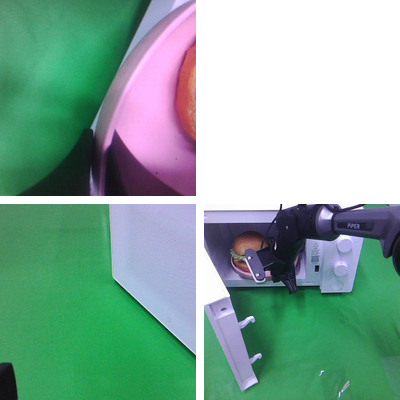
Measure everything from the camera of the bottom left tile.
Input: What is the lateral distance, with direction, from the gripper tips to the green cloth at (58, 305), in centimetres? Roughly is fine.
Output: left by 11 cm
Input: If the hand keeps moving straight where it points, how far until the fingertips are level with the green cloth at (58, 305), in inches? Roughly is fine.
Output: 15 in
